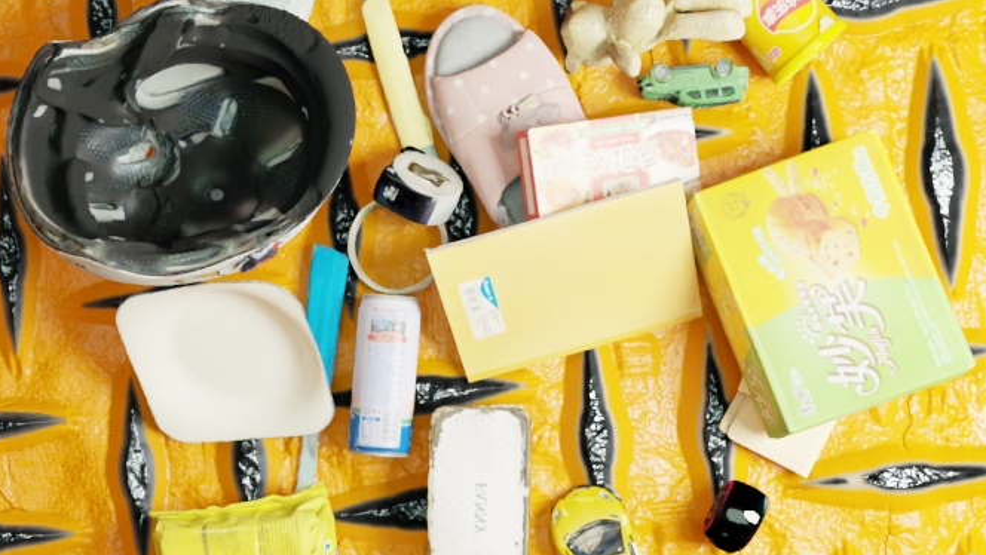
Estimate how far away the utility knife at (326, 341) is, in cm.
117.0
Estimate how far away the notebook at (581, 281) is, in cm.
110.8
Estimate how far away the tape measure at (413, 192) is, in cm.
113.6
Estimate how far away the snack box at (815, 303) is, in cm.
109.0
